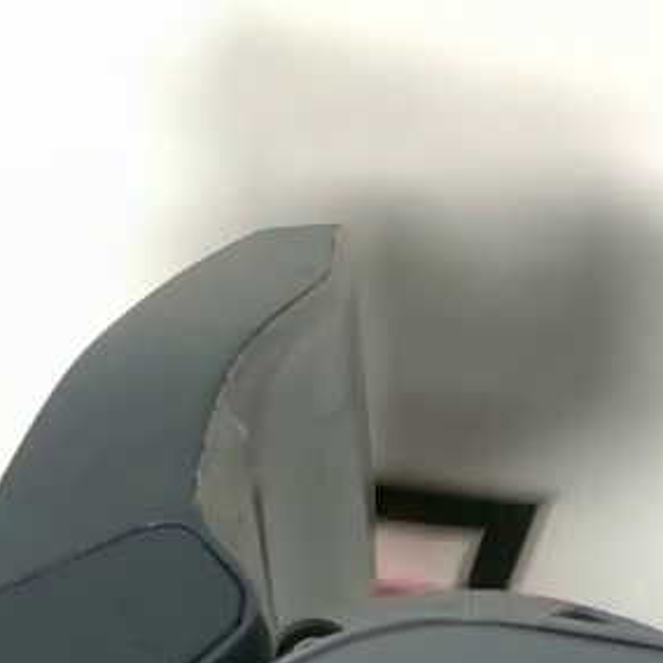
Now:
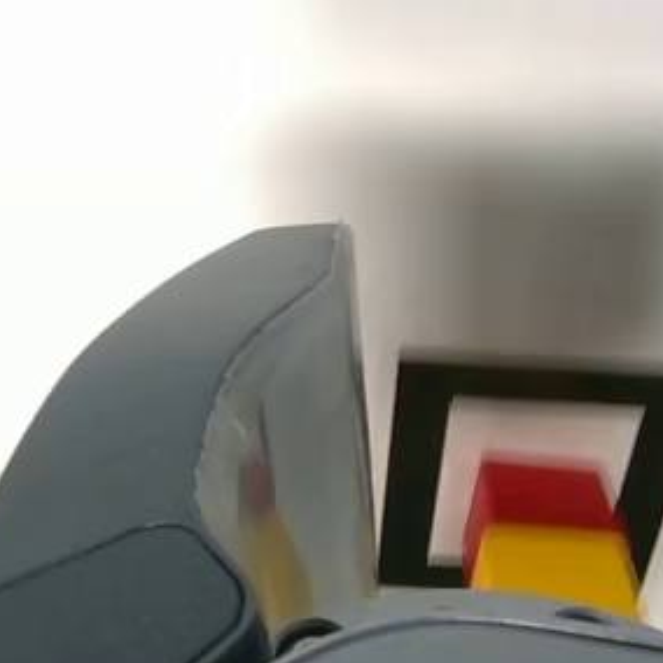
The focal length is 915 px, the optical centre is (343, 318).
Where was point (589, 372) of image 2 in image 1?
[429, 488]
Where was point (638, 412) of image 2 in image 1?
[479, 534]
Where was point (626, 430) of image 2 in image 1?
[464, 552]
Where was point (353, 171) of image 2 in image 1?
[195, 255]
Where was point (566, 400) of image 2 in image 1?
[404, 517]
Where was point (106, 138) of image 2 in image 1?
out of view
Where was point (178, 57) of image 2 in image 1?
[12, 113]
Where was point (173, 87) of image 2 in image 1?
[3, 145]
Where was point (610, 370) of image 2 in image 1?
[451, 487]
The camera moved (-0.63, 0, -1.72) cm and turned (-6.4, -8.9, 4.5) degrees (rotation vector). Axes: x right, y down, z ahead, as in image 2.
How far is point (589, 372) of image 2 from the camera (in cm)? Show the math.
Match in image 1: (429, 488)
Lens distortion: small
Without the rotation = (429, 488) rotated by (6.4, 8.9, -4.5) degrees = (583, 374)
Parallax in x = 583 - 589 = -6 px, too small to triangulate
Estimated depth: about 28.2 cm
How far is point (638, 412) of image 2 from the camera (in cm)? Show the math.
Match in image 1: (479, 534)
Lens distortion: small
Without the rotation = (479, 534) rotated by (6.4, 8.9, -4.5) degrees = (638, 417)
Parallax in y = 417 - 412 = 5 px, too small to triangulate
Estimated depth: about 28.9 cm
